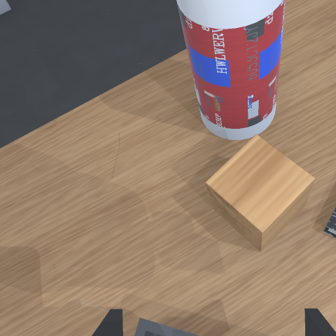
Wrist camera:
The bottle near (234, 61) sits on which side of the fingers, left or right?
right
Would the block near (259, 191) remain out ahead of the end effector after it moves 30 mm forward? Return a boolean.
true
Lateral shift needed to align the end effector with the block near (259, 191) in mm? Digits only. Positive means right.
25
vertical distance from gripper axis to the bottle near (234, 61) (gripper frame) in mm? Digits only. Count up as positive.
120
